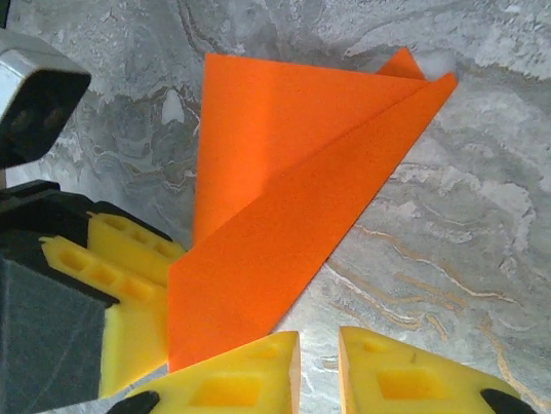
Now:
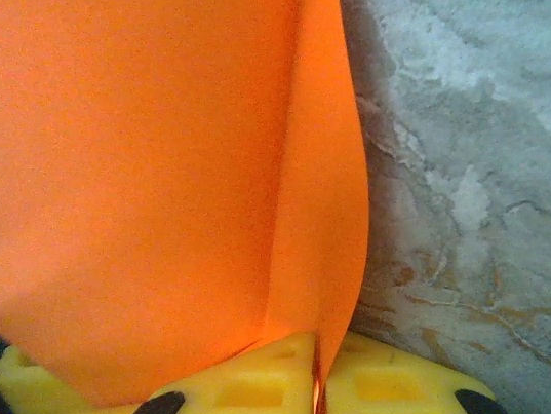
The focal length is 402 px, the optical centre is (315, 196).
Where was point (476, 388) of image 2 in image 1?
on the gripper
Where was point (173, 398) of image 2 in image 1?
on the gripper
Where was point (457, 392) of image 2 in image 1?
on the gripper
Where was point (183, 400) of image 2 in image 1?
on the gripper
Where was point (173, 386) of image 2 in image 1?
on the gripper
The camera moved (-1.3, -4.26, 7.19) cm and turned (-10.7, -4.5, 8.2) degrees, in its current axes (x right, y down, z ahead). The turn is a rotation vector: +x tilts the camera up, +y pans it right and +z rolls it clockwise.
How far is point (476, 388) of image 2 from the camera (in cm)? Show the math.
In image 1: it moves with the camera, so can't triangulate
Depth by eye ≈ 6.4 cm
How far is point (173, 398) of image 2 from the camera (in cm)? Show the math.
In image 1: it moves with the camera, so can't triangulate
Depth by eye ≈ 6.2 cm
